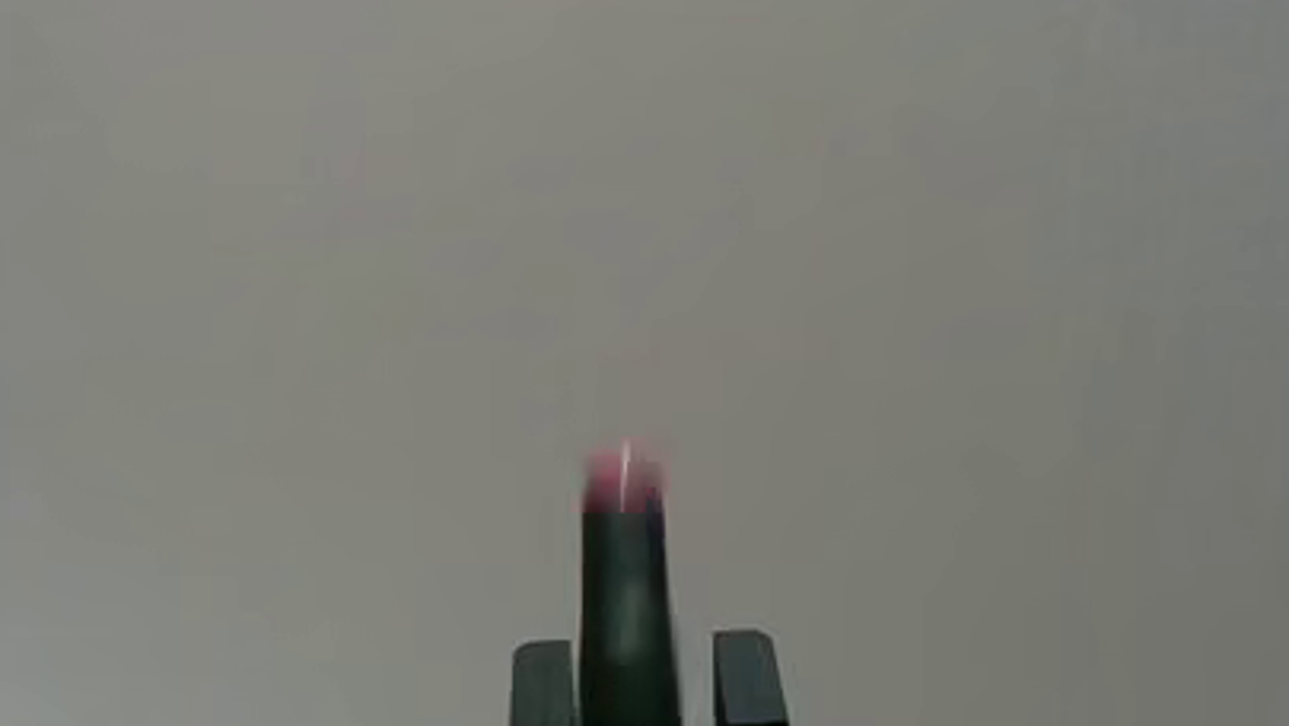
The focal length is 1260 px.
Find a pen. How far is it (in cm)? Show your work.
Pixel: (628, 628)
Edges: (581, 694), (679, 691)
Apparent size = √((679 − 581)² + (694 − 691)²) = 98 px
Physical size ≈ 1.2 cm
Distance from the camera = focal length × physical size ÷ apparent size = 1260 × 1.2 ÷ 98 = 15.4 cm
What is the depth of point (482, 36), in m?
0.36
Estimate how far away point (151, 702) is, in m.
0.43
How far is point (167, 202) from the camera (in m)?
0.42
